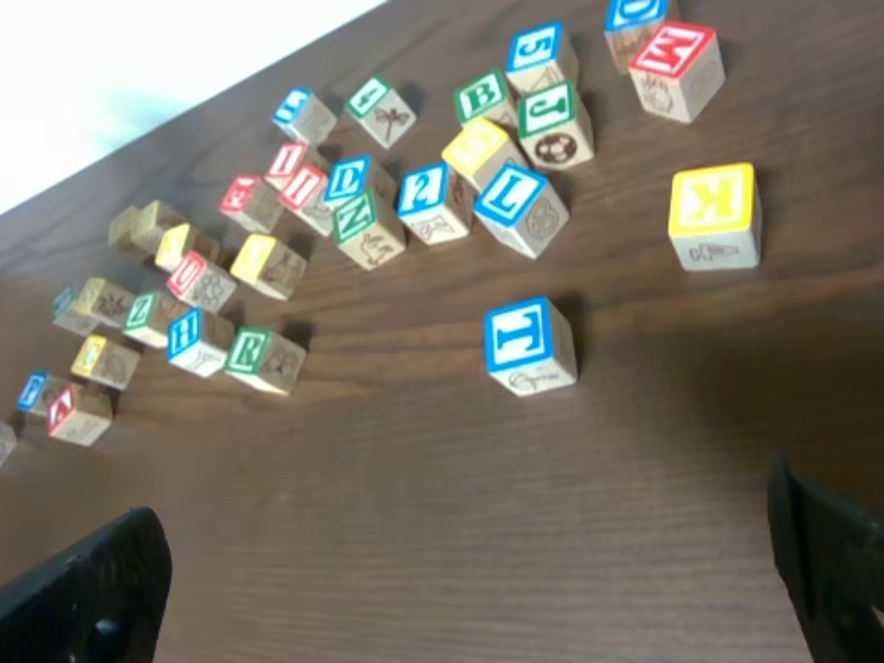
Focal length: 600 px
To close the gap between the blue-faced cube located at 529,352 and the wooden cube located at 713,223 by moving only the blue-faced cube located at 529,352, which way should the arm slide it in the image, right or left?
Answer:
right
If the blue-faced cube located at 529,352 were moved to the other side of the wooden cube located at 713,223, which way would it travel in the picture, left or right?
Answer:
right
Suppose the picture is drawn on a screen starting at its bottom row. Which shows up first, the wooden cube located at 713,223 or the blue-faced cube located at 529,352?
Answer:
the blue-faced cube
